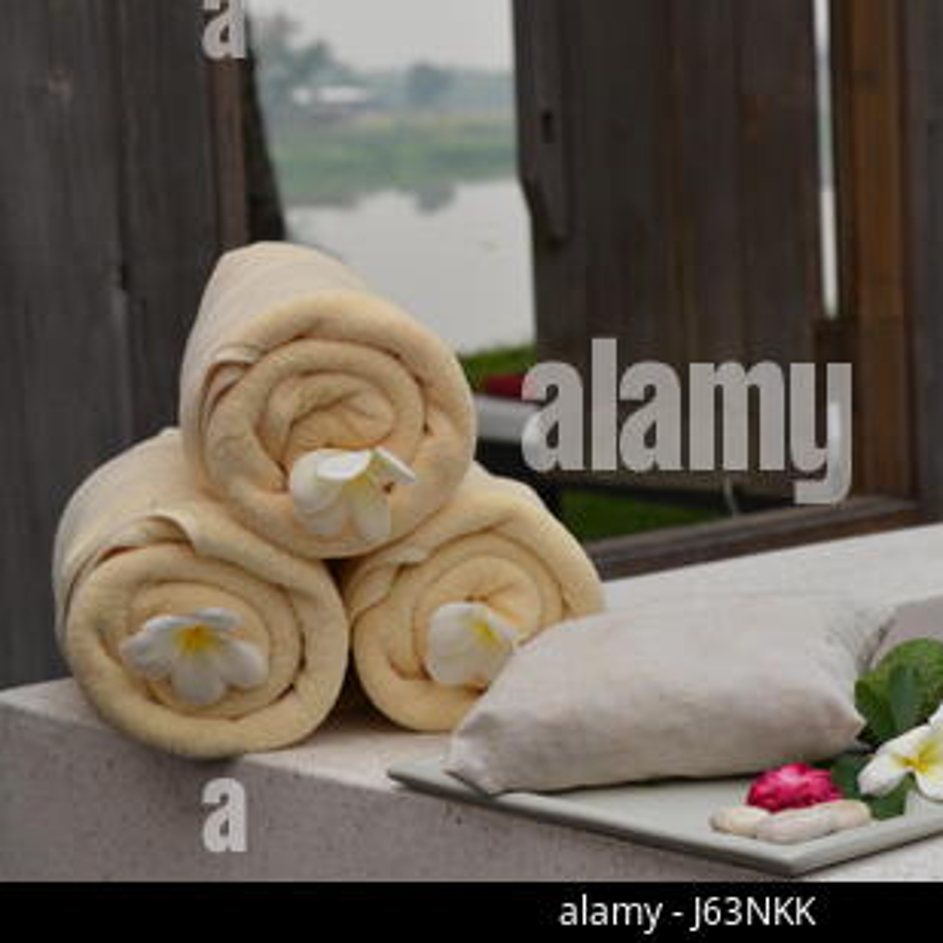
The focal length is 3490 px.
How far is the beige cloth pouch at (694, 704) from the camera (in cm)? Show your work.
Endpoints: (469, 709), (859, 676)
Actual size ≈ 16.6 cm
Apparent size = sqrt((859 - 469)^2 + (709 - 676)^2) = 391 px
Distance from the camera = focal length * actual size / apparent size = 3490 * 16.6 / 391 = 148.2 cm
